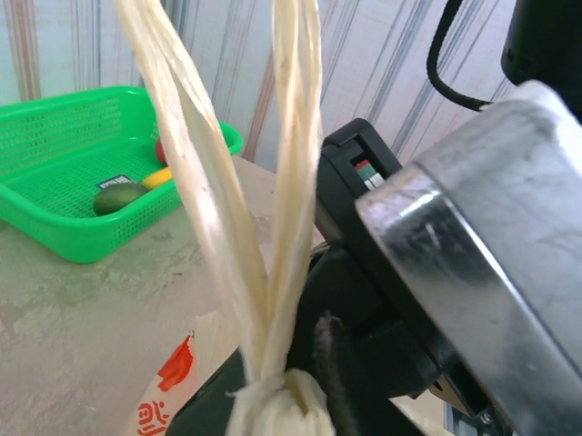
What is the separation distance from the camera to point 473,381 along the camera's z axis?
0.11m

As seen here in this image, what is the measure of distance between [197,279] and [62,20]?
47.5 cm

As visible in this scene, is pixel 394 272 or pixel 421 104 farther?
pixel 421 104

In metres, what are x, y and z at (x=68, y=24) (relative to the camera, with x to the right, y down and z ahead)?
(-0.359, -0.314, 0.576)

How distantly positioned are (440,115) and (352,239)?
25.72 inches

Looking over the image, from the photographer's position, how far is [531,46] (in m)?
0.10

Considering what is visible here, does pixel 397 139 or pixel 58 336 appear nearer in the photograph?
pixel 58 336

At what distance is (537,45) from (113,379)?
39.8 cm

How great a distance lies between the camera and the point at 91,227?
363 mm

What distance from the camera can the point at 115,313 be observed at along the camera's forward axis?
0.40 metres

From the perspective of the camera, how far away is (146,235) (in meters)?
0.51

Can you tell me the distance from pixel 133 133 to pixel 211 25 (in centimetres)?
27.7

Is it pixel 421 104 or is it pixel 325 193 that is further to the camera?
pixel 421 104

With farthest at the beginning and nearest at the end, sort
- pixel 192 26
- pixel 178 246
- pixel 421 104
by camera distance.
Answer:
pixel 192 26
pixel 421 104
pixel 178 246

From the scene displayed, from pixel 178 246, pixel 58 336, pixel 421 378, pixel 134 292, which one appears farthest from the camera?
pixel 178 246

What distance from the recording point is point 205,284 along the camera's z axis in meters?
0.47

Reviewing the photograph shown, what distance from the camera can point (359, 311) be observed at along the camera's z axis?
9.6 cm

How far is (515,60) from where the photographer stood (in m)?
0.11

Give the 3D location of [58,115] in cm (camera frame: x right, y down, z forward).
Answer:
(-35.2, -15.4, 54.0)

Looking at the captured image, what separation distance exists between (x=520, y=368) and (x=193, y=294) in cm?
42.7

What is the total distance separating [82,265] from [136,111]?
0.35 meters

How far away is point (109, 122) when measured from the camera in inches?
24.99

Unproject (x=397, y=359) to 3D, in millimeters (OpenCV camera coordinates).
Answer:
(29, 38, 93)
